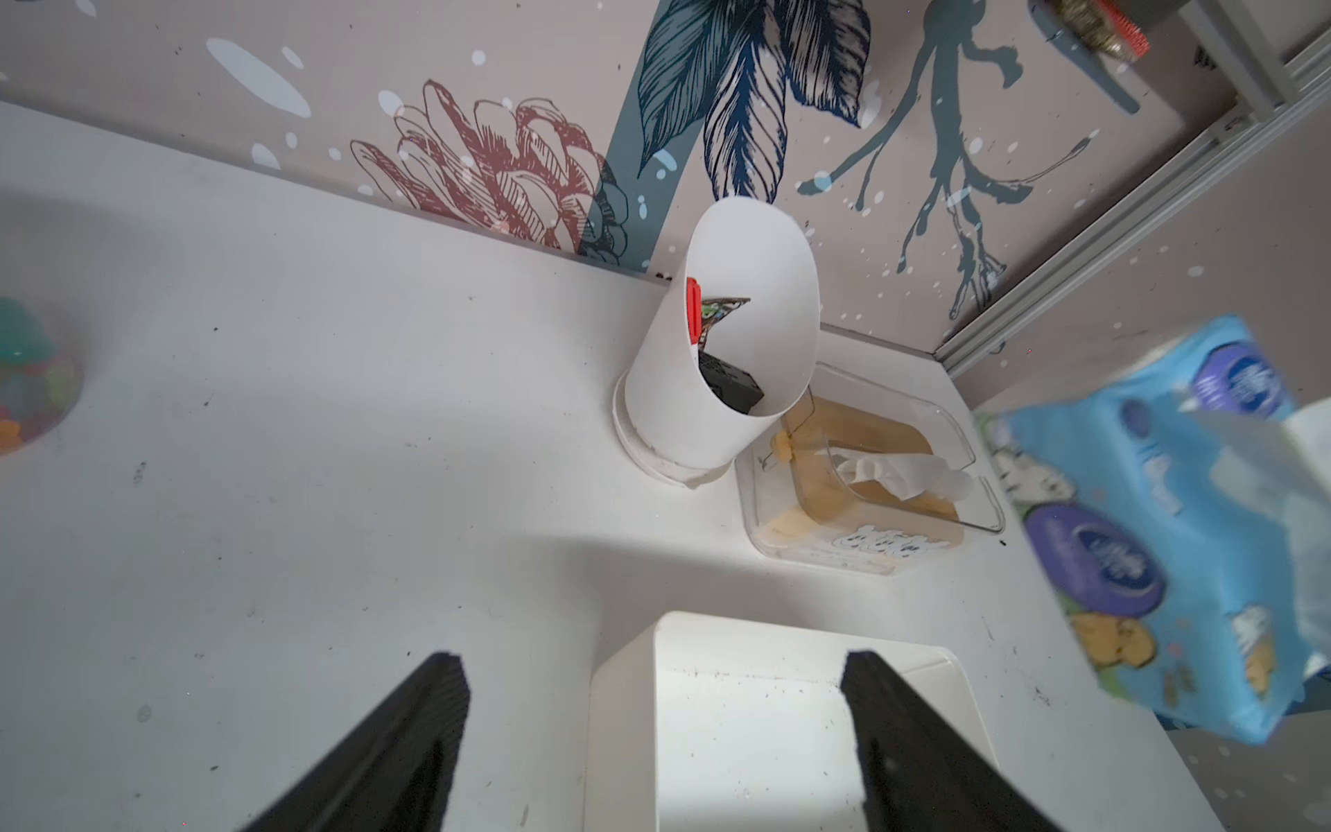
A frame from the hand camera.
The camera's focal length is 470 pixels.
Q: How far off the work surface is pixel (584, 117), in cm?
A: 10.6
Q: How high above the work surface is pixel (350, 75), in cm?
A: 7.0
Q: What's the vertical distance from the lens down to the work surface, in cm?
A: 29.8
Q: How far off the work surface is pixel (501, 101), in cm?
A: 9.2
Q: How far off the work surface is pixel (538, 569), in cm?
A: 0.0
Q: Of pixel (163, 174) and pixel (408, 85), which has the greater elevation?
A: pixel (408, 85)
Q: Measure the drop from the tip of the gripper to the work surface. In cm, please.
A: 20.3
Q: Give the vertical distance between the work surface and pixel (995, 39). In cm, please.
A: 31.5
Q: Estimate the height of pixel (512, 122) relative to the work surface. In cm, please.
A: 7.9
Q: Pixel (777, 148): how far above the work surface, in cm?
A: 14.9
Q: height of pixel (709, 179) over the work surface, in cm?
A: 9.6
